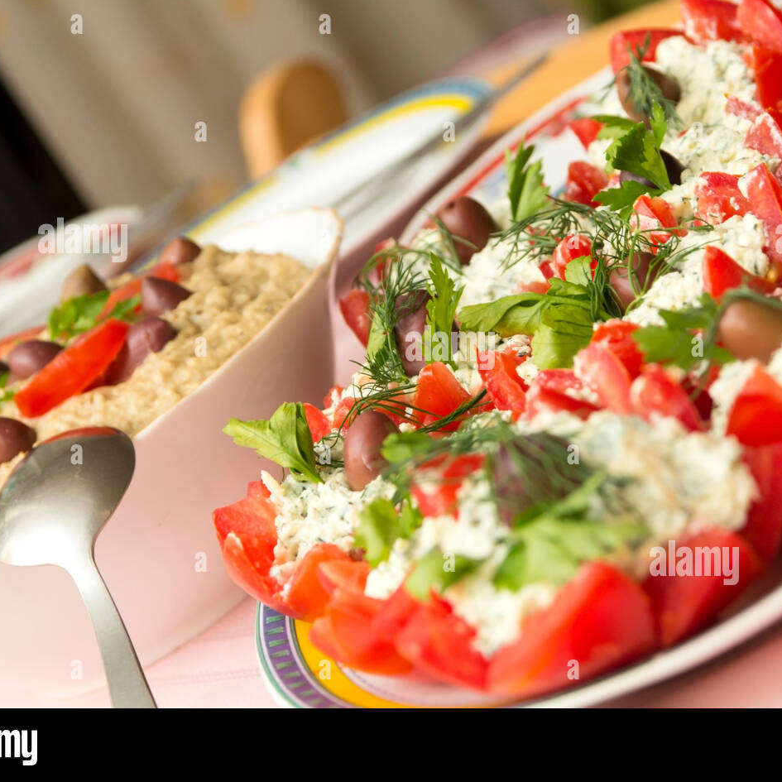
### Estimate how far from the lens the metal spoon is. Measure in mm.
470 millimetres

